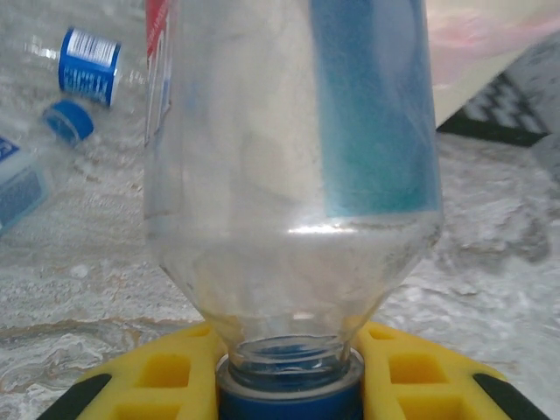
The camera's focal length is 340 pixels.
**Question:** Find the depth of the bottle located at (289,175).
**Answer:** approx. 58 mm

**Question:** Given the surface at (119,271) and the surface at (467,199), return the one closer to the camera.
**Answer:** the surface at (119,271)

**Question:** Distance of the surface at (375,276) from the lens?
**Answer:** approx. 65 mm

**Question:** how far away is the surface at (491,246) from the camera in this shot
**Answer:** approx. 447 mm

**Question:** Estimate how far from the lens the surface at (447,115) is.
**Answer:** approx. 268 mm

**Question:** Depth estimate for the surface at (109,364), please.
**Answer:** approx. 66 mm

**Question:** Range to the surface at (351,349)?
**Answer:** approx. 73 mm

